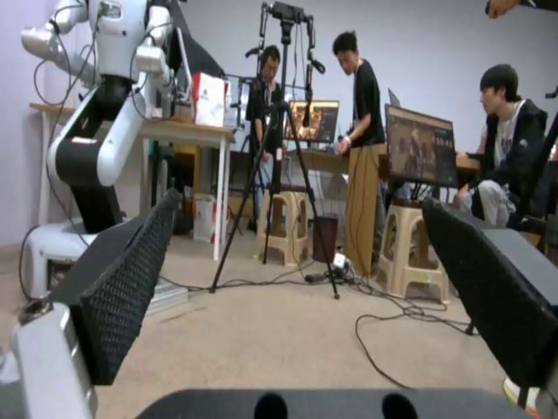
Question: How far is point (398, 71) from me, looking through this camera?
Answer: Approximately 447 cm

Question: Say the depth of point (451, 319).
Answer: Approximately 143 cm

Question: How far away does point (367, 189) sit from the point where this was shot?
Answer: Approximately 199 cm

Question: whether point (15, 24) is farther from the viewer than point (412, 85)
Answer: No

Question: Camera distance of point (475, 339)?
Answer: Approximately 125 cm

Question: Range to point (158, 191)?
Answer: Approximately 286 cm

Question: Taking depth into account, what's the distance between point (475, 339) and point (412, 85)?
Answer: Approximately 392 cm

